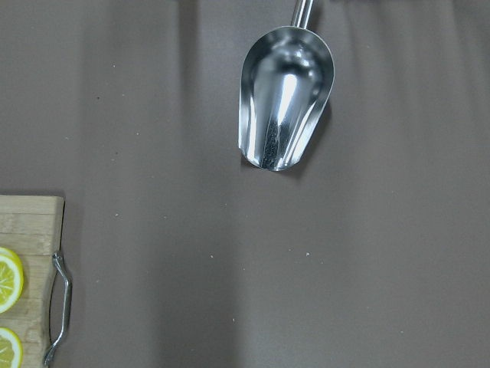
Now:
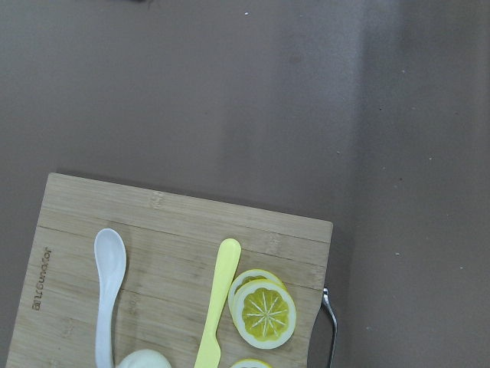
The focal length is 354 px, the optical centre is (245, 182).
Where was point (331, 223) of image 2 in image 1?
[56, 197]
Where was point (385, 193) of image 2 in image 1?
[105, 166]
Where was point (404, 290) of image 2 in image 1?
[124, 244]
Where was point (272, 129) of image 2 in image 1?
[11, 125]
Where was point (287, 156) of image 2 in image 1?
[25, 147]
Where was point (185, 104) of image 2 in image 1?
out of view
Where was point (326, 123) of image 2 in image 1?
[56, 115]
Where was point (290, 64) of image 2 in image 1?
[24, 68]
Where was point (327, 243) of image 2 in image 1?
[52, 214]
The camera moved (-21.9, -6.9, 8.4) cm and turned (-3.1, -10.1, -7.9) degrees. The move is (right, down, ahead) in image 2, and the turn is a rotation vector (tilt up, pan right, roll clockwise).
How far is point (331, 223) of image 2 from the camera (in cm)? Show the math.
Match in image 1: (56, 197)
Lens distortion: small
Without the rotation = (56, 197) rotated by (3.1, 10.1, 7.9) degrees = (131, 157)
Disparity in x = 131 − 331 = -200 px
Pixels from centre = 131 − 245 = -114 px
Depth = (focal length × move right − pixels from centre × move ahead) / disparity = (354 × (-21.9) − (-114) × 8.4) / (-200) = (-7752.6 − (-957.6)) / (-200) = -6795 / (-200) = 34.0 cm
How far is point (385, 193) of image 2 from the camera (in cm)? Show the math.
Match in image 1: (105, 166)
Lens distortion: small
Without the rotation = (105, 166) rotated by (3.1, 10.1, 7.9) degrees = (177, 134)
Disparity in x = 177 − 385 = -208 px
Pixels from centre = 177 − 245 = -68 px
Depth = (focal length × move right − pixels from centre × move ahead) / disparity = (354 × (-21.9) − (-68) × 8.4) / (-208) = (-7752.6 − (-571.2)) / (-208) = -7181.4 / (-208) = 34.5 cm
